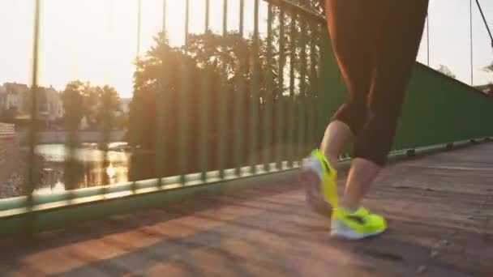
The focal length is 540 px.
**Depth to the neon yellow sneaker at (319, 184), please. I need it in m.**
2.10 m

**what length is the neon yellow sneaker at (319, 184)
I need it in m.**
0.26 m

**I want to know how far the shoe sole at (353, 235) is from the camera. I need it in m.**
2.05 m

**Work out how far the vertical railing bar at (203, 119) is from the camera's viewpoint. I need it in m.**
3.02 m

